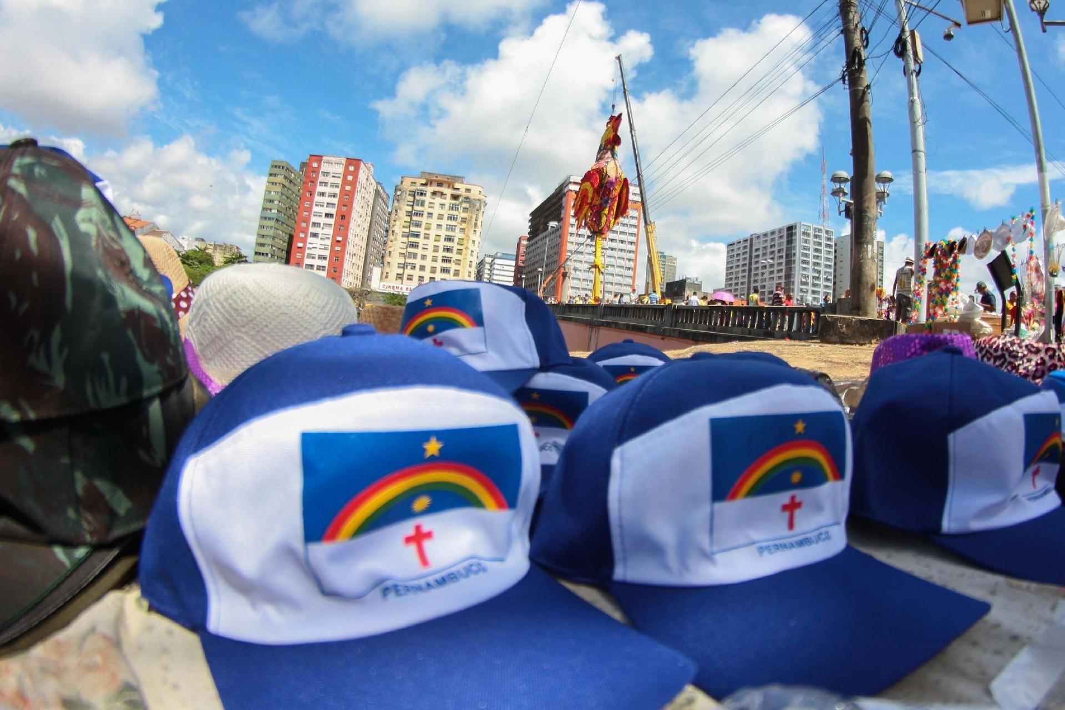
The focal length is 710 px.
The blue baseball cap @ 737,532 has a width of 151 millimeters.
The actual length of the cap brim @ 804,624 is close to 168 millimeters.
